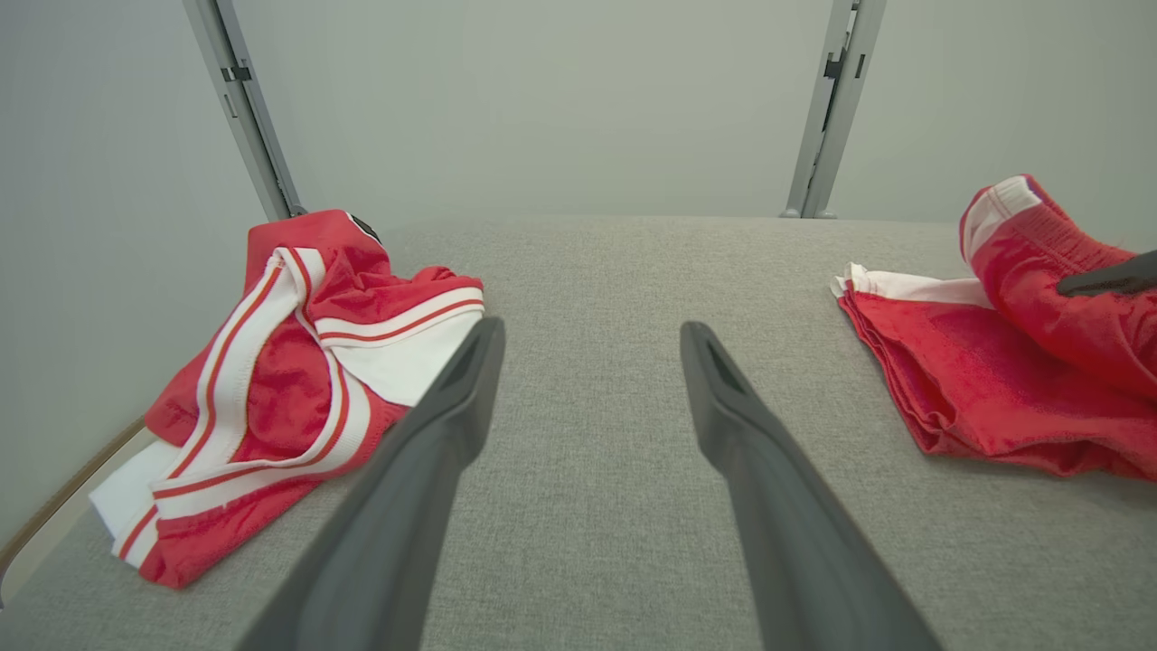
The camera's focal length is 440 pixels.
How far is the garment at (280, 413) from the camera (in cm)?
23.8
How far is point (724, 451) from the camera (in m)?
0.081
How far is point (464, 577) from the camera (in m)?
0.184
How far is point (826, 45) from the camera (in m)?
0.677
